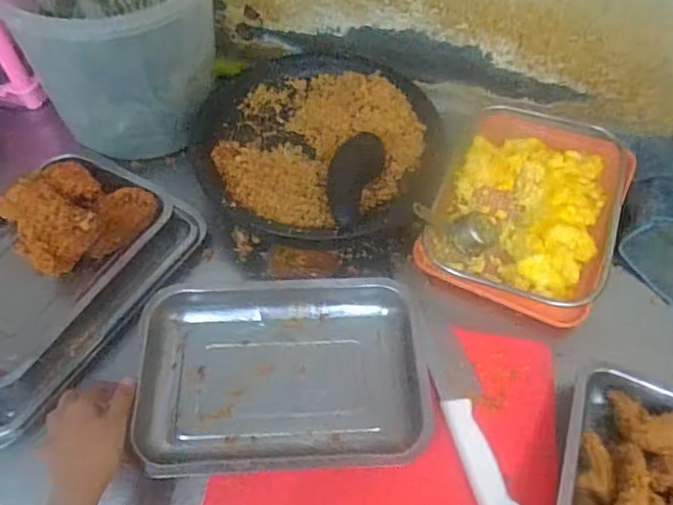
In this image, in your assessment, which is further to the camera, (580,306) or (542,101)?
(542,101)

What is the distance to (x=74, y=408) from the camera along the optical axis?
514 mm

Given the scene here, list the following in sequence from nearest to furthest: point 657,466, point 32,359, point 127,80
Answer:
point 657,466 < point 32,359 < point 127,80

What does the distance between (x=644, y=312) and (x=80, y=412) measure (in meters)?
0.636

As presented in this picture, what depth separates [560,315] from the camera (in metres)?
0.652

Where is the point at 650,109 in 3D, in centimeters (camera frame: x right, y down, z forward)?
(42.3, -19.3, 75.1)

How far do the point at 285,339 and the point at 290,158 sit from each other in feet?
0.836

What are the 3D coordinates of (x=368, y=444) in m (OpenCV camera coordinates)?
(0.033, 0.198, 0.576)

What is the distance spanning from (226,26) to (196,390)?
563 mm

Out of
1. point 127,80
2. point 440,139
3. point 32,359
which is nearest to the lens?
point 32,359

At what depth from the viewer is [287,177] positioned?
2.404 feet

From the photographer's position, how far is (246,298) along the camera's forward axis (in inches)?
26.05

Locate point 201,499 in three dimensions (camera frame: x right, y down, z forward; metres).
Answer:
(-0.133, 0.243, 0.552)

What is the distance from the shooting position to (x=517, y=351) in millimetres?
637

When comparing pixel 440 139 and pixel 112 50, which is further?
pixel 440 139

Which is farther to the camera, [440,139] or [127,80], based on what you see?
[440,139]

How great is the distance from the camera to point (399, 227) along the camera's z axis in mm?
719

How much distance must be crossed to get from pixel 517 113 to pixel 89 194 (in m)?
0.601

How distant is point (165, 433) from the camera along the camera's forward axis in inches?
22.67

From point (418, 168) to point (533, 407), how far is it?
330 mm

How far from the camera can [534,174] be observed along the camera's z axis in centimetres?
74.6

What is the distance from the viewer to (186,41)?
69.2 cm

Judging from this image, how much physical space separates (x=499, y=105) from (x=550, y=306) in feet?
1.050
